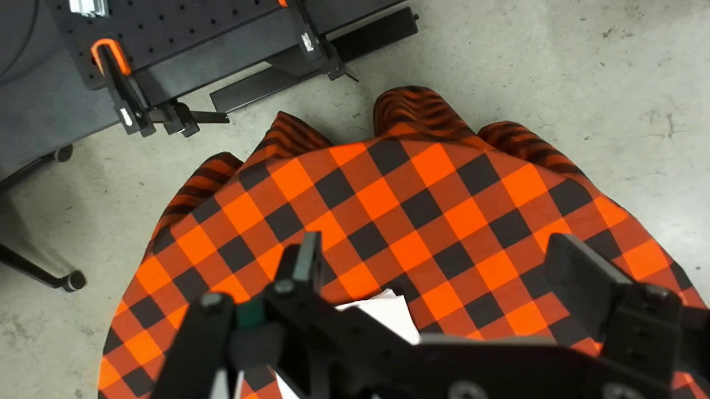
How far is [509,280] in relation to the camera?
0.527m

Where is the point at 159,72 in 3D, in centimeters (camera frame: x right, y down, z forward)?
(-21.8, -14.2, 45.5)

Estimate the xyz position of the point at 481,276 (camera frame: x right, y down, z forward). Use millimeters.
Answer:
(165, 100, 529)

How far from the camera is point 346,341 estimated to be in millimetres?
88

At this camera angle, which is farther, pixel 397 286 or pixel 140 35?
pixel 397 286

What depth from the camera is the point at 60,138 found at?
0.485 meters

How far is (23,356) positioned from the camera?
1539 millimetres

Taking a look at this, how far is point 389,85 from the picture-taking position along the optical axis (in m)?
1.191

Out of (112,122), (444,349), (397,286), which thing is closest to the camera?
(444,349)

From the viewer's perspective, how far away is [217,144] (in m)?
1.276

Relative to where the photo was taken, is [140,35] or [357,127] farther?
[357,127]

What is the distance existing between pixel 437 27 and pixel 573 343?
3.004 feet

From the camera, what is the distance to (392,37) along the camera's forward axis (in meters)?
1.119

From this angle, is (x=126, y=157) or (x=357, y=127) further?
(x=126, y=157)

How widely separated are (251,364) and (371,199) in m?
0.411

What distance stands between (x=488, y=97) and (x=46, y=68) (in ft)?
3.421

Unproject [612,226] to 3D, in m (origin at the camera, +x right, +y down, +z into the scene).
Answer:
(0.316, 0.033, 0.500)

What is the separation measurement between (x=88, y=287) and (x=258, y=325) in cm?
165.2

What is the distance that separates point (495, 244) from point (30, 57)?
0.590 metres

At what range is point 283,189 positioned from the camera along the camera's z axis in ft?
1.730

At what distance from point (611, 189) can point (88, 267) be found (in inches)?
68.27

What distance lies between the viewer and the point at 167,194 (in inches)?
52.33

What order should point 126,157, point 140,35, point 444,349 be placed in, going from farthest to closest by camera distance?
1. point 126,157
2. point 140,35
3. point 444,349
